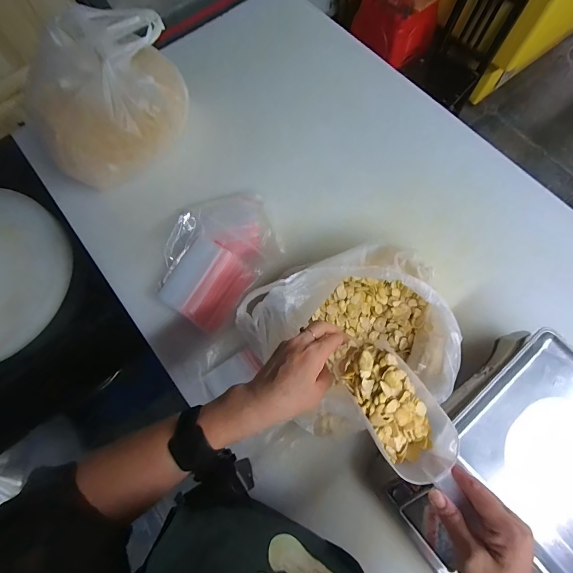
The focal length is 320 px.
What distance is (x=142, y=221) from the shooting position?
2.085 ft

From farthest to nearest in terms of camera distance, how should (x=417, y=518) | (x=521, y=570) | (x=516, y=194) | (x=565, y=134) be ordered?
(x=565, y=134), (x=516, y=194), (x=417, y=518), (x=521, y=570)

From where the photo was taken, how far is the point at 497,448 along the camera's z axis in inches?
16.88

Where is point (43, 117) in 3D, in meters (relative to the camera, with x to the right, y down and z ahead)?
(-0.466, -0.324, 0.610)

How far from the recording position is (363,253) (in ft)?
1.635

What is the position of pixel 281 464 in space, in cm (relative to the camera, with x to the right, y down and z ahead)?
(-0.9, 28.2, 50.4)

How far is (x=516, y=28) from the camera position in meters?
1.271

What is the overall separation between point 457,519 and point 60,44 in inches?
35.06

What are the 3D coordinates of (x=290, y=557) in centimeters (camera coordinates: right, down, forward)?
(0.4, 25.8, 30.3)

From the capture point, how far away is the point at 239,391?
13.57 inches

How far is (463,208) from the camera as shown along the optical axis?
0.682 meters

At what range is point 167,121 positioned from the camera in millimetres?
581

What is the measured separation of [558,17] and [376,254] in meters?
2.202

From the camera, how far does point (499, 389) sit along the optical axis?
0.434 m

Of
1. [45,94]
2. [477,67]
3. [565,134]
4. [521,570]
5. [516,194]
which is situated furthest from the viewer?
[565,134]

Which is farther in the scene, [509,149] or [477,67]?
[509,149]

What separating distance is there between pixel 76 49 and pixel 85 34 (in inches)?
1.23

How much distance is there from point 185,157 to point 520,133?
1793 millimetres

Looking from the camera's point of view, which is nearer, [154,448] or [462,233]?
[154,448]

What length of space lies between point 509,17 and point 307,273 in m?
1.577

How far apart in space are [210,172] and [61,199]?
0.312m

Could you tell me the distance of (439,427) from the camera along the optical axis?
35.1 centimetres

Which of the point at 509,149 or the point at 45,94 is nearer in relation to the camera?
the point at 45,94
